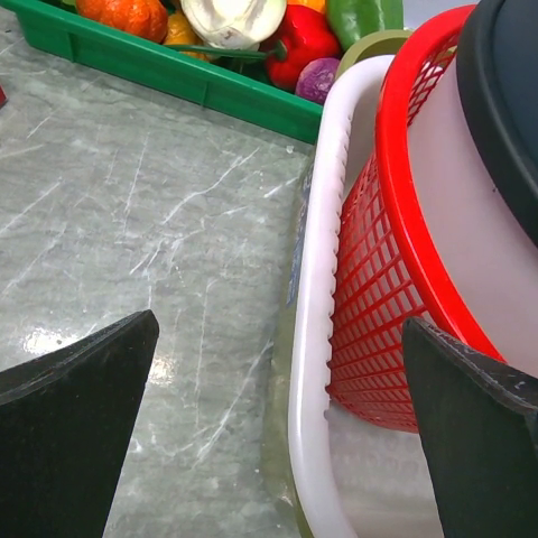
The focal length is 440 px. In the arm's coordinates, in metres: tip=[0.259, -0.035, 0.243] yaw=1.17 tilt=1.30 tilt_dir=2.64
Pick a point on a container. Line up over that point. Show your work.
Container: pixel (55, 30)
Going straight down, the gripper lands at: (189, 398)
Offset right in the image ≈ -0.154 m
Offset up in the image ≈ 0.297 m
Image right, in the arm's axes = (cos(yaw), sin(yaw)) = (cos(1.17), sin(1.17)) = (0.390, 0.921)
Image up, in the arm's axes = (-sin(yaw), cos(yaw)) = (-0.921, 0.390)
Move = offset right * image right + offset up * image up = -0.154 * (0.390, 0.921) + 0.297 * (-0.921, 0.390) = (-0.334, -0.026) m
New position = tip + move = (0.259, -0.035) + (-0.334, -0.026) = (-0.075, -0.061) m
Distance to move = sqrt((-0.334)^2 + (-0.026)^2) = 0.335 m
Lined up to begin with (within 0.02 m)? 0.335 >= 0.02, so no
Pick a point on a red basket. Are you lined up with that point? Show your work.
Red basket: pixel (391, 277)
Going straight down, the gripper lands at: (189, 398)
Offset right in the image ≈ 0.051 m
Offset up in the image ≈ 0.028 m
Image right, in the arm's axes = (cos(yaw), sin(yaw)) = (cos(1.17), sin(1.17)) = (0.390, 0.921)
Image up, in the arm's axes = (-sin(yaw), cos(yaw)) = (-0.921, 0.390)
Move = offset right * image right + offset up * image up = 0.051 * (0.390, 0.921) + 0.028 * (-0.921, 0.390) = (-0.006, 0.058) m
New position = tip + move = (0.259, -0.035) + (-0.006, 0.058) = (0.253, 0.023) m
Distance to move = sqrt((-0.006)^2 + 0.058^2) = 0.058 m
Lined up (within 0.02 m)? 0.058 >= 0.02, so no
